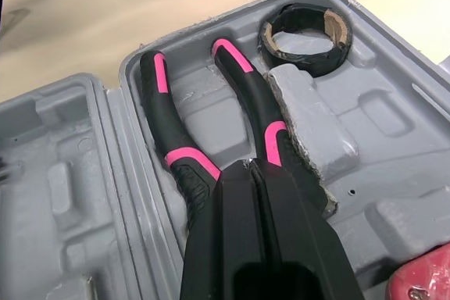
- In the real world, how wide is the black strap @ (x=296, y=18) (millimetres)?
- 44 mm
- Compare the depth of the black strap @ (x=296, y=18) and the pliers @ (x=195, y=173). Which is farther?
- The black strap
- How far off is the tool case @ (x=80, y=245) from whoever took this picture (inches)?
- 4.5 in
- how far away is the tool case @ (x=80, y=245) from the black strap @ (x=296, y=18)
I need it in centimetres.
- 14.5 cm
